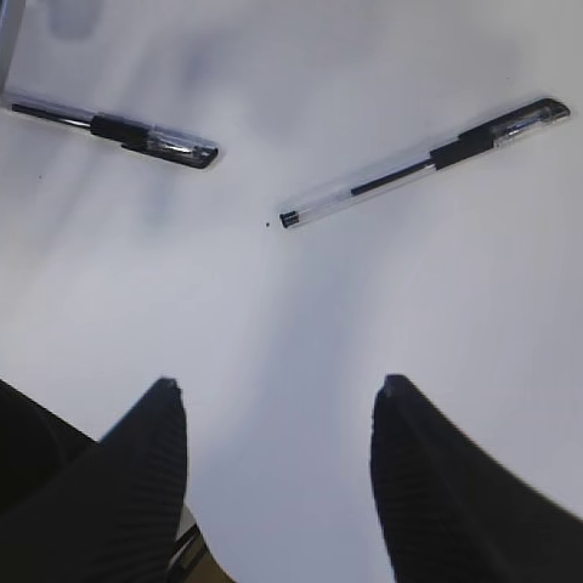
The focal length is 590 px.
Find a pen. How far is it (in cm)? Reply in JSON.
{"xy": [518, 124], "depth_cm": 29.7}
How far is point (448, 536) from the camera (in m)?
0.074
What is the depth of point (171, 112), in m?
0.319
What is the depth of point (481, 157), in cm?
30.5
